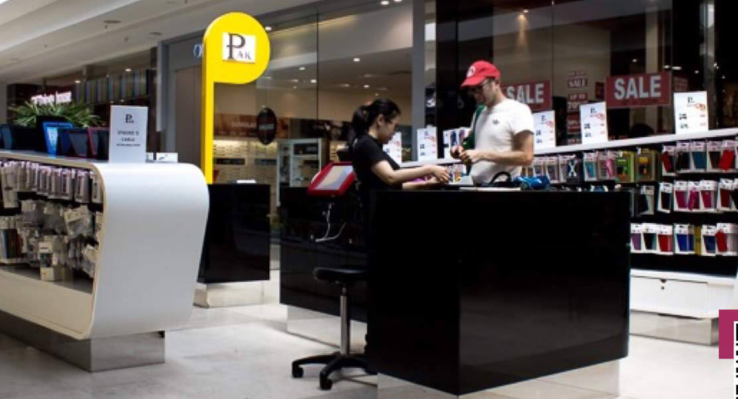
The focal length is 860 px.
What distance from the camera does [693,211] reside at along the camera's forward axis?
5.95 m

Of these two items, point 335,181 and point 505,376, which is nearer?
point 505,376

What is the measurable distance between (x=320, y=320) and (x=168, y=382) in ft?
4.66

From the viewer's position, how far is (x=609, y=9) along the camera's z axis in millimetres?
8453

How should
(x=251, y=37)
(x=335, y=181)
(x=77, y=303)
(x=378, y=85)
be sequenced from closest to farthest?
(x=77, y=303) → (x=335, y=181) → (x=251, y=37) → (x=378, y=85)

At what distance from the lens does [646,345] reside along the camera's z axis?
5.79m

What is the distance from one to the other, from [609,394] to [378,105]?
190 cm

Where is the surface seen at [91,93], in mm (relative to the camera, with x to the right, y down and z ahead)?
(-5889, -2259, 17992)

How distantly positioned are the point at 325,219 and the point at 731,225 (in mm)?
2622

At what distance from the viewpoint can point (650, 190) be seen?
628 cm

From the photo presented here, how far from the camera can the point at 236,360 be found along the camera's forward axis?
516cm

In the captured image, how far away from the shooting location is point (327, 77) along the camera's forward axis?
38.4 feet

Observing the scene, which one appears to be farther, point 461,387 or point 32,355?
point 32,355

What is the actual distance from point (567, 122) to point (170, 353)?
511cm

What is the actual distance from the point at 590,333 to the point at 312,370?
158cm

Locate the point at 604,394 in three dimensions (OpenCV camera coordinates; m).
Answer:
(1.15, 0.95, 4.35)

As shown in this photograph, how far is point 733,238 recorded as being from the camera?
5.75 m

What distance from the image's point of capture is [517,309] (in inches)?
152

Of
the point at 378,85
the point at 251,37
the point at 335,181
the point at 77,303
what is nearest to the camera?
the point at 77,303

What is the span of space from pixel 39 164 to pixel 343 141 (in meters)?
7.02

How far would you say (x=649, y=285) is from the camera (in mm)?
6117

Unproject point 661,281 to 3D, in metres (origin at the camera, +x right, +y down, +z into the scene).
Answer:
(1.99, 0.55, 6.04)
